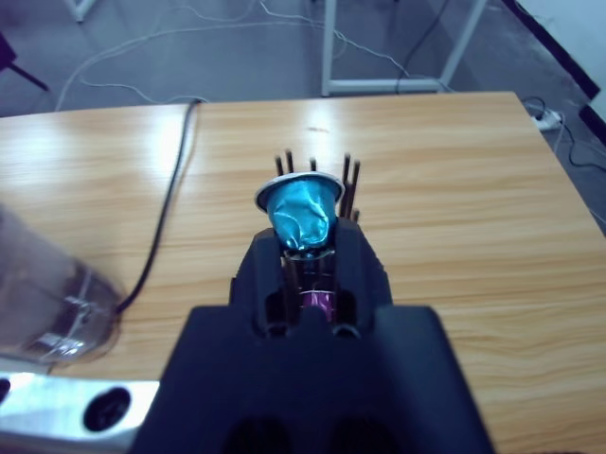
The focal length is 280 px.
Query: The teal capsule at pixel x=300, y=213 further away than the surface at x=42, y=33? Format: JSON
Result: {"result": false}
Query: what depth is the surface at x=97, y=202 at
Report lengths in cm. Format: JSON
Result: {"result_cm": 38.6}
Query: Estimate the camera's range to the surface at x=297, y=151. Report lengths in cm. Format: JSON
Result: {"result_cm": 43.3}
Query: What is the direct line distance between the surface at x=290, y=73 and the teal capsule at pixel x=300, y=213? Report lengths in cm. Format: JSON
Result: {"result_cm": 198.7}
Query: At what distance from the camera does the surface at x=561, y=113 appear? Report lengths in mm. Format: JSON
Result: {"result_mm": 1677}
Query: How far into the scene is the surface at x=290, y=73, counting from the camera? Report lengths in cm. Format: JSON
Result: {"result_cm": 178.5}
